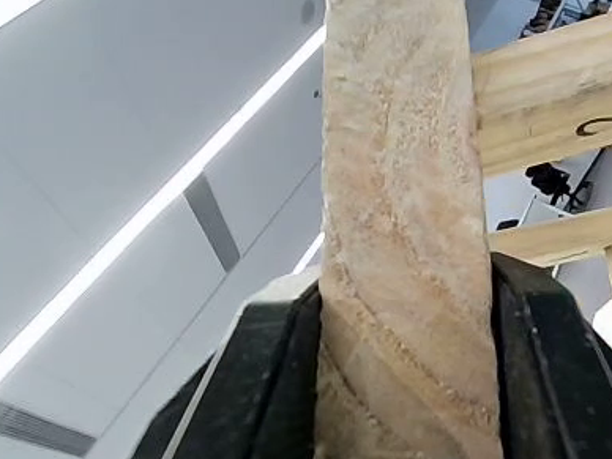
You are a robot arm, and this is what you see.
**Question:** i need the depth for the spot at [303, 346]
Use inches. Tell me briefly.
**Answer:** Around 2.9 inches.

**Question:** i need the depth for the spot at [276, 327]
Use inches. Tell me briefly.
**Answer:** Around 2.7 inches.

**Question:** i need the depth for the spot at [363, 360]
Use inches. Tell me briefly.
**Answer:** Around 3.1 inches.

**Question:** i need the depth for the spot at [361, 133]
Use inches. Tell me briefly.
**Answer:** Around 3.7 inches.

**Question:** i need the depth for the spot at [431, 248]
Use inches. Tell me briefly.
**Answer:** Around 3.3 inches.

